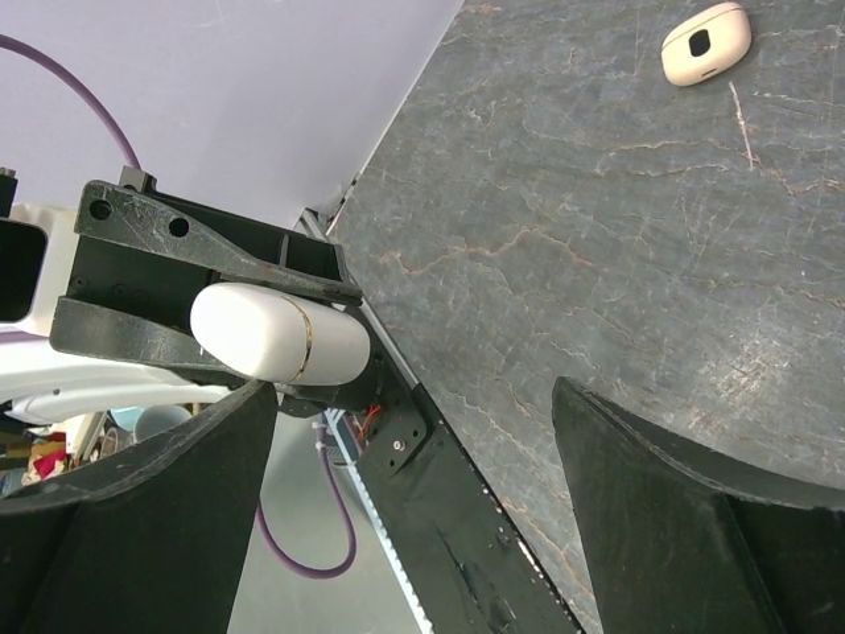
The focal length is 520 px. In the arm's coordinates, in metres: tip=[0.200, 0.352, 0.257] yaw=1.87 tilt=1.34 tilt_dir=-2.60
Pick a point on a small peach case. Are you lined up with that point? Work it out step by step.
Small peach case: at (700, 49)
Spot straight below the gripper: (698, 454)
Error right in the image ≈ 0.061 m
Error up in the image ≈ 0.255 m
Image right, in the arm's axes = (cos(yaw), sin(yaw)) = (cos(1.87), sin(1.87)) = (-0.295, 0.956)
Image up, in the arm's axes = (-sin(yaw), cos(yaw)) = (-0.956, -0.295)
Move = error right × image right + error up × image up = 0.061 × (-0.295, 0.956) + 0.255 × (-0.956, -0.295) = (-0.262, -0.017) m
Goal = tip + move = (0.200, 0.352) + (-0.262, -0.017) = (-0.062, 0.335) m
Length of the move = √((-0.262)² + (-0.017)²) = 0.263 m
Lined up (within 0.02 m)? 0.263 ≥ 0.02, so no
